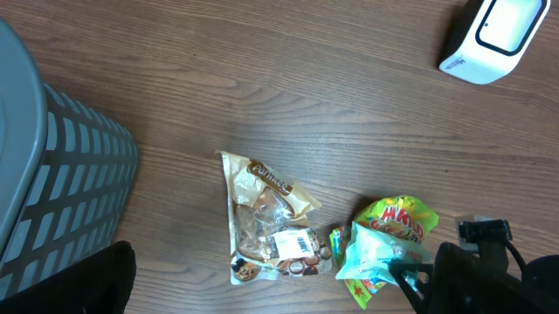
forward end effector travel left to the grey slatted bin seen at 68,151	4.7 inches
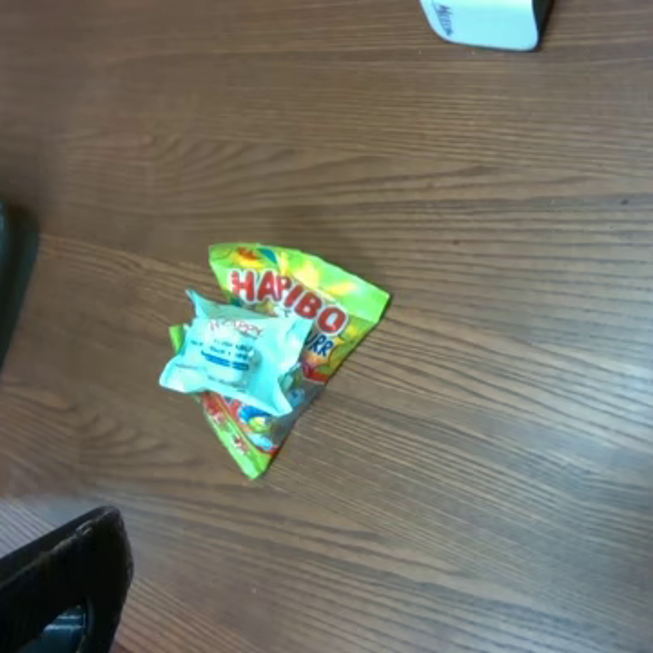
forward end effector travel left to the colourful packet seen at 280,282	13.7 inches
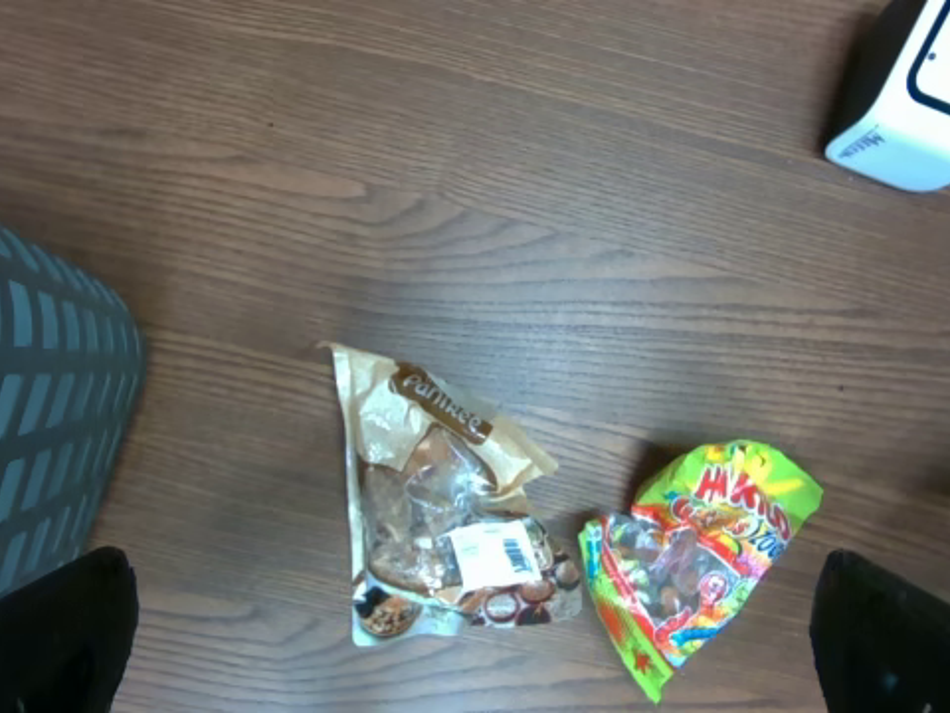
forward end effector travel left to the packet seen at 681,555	9.3 inches
